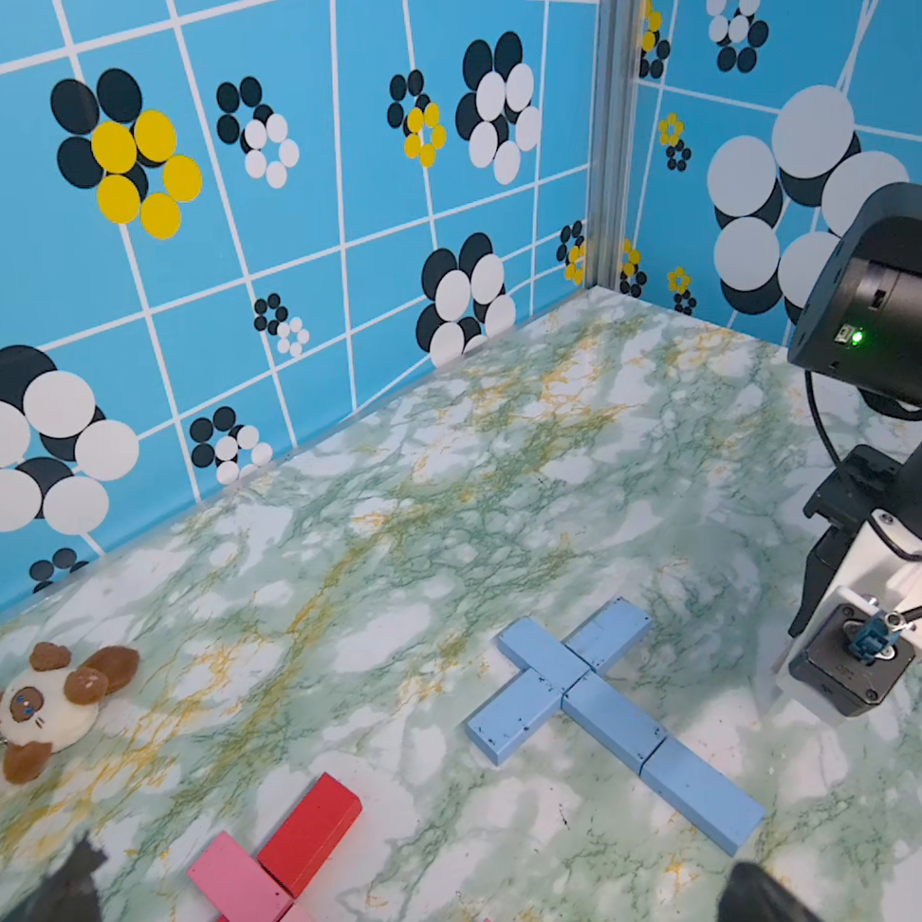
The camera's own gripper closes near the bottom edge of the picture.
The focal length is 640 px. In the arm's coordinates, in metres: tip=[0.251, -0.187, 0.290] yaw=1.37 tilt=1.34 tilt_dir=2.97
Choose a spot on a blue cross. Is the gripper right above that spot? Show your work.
Blue cross: at (559, 681)
Going straight down, the gripper lands: below the image
Offset right in the image ≈ 0.079 m
Offset up in the image ≈ 0.229 m
Image right, in the arm's axes = (cos(yaw), sin(yaw)) = (cos(1.37), sin(1.37)) = (0.199, 0.980)
Image up, in the arm's axes = (-sin(yaw), cos(yaw)) = (-0.980, 0.199)
Move = offset right * image right + offset up * image up = 0.079 * (0.199, 0.980) + 0.229 * (-0.980, 0.199) = (-0.209, 0.123) m
Target = tip + move = (0.251, -0.187) + (-0.209, 0.123) = (0.042, -0.064) m
Length of the move = sqrt((-0.209)^2 + 0.123^2) = 0.243 m
Lined up (within 0.02 m)? 0.243 >= 0.02, so no
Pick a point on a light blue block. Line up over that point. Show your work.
Light blue block: at (704, 796)
Going straight down, the gripper lands: below the image
Offset right in the image ≈ 0.144 m
Offset up in the image ≈ 0.149 m
Image right, in the arm's axes = (cos(yaw), sin(yaw)) = (cos(1.37), sin(1.37)) = (0.199, 0.980)
Image up, in the arm's axes = (-sin(yaw), cos(yaw)) = (-0.980, 0.199)
Move = offset right * image right + offset up * image up = 0.144 * (0.199, 0.980) + 0.149 * (-0.980, 0.199) = (-0.117, 0.171) m
Target = tip + move = (0.251, -0.187) + (-0.117, 0.171) = (0.134, -0.016) m
Length of the move = sqrt((-0.117)^2 + 0.171^2) = 0.207 m
Lined up to begin with (within 0.02 m)? 0.207 >= 0.02, so no
